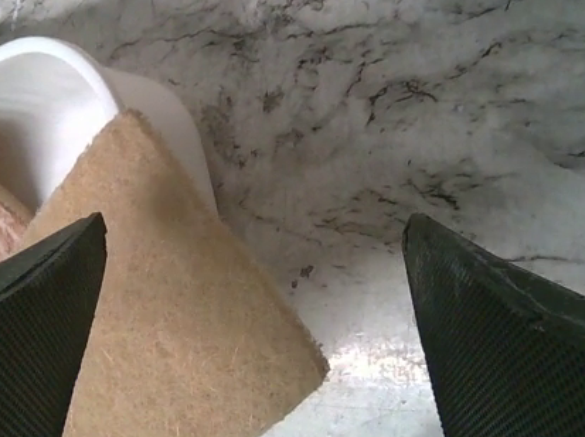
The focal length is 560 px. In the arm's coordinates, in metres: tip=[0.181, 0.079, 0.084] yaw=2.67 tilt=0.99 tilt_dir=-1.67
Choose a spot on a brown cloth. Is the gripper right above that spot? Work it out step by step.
Brown cloth: pixel (197, 359)
Spot straight below the gripper: (341, 213)
Offset right in the picture ≈ -0.013 m
Offset up in the picture ≈ -0.036 m
Picture right, in the arm's axes = (cos(yaw), sin(yaw)) = (cos(2.67), sin(2.67)) = (-0.891, 0.454)
Picture up, in the arm's axes = (-sin(yaw), cos(yaw)) = (-0.454, -0.891)
Move = offset right × picture right + offset up × picture up = -0.013 × (-0.891, 0.454) + (-0.036) × (-0.454, -0.891) = (0.028, 0.026) m
New position = tip + move = (0.181, 0.079) + (0.028, 0.026) = (0.209, 0.105) m
Distance to move = √(0.028² + 0.026²) = 0.038 m
Lined up (within 0.02 m)? 0.038 ≥ 0.02, so no
